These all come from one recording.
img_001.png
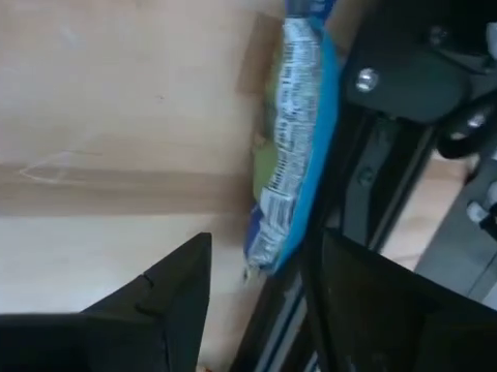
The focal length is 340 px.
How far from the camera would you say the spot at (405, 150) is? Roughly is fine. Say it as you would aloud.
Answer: eighteen centimetres
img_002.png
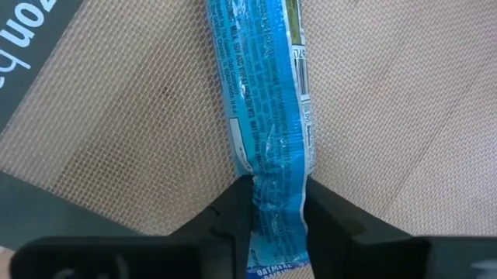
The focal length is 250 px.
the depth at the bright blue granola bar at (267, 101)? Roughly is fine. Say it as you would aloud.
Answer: nine centimetres
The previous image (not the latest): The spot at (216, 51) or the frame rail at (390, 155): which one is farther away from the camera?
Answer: the frame rail at (390, 155)
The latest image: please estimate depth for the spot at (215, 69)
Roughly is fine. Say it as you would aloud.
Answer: ten centimetres
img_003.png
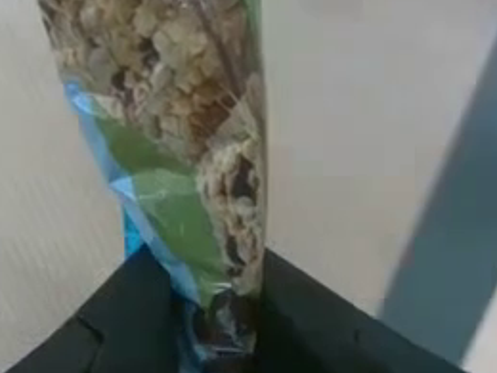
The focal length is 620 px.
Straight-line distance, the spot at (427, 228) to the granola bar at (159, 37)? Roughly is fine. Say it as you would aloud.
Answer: eleven centimetres
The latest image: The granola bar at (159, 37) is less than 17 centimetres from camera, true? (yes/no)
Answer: yes
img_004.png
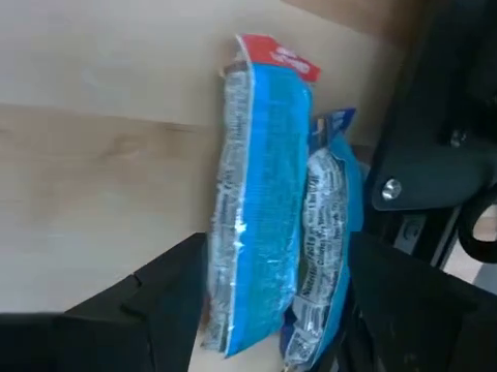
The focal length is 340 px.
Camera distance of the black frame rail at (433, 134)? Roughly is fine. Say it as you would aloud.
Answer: fourteen centimetres
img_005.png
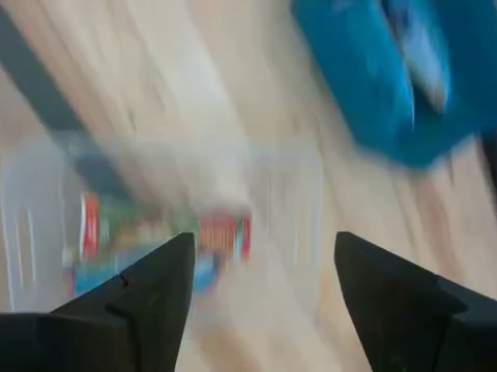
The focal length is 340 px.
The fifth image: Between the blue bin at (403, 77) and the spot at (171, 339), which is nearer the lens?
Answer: the spot at (171, 339)
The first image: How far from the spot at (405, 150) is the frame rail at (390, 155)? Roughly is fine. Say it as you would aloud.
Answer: one centimetre
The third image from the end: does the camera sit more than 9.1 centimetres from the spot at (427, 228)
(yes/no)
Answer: yes
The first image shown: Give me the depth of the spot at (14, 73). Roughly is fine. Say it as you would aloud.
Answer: ten centimetres
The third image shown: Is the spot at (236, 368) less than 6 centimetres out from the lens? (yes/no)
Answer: no
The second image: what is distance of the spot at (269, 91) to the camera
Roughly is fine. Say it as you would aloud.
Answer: nine centimetres
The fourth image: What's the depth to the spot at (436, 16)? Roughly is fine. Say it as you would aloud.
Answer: twelve centimetres
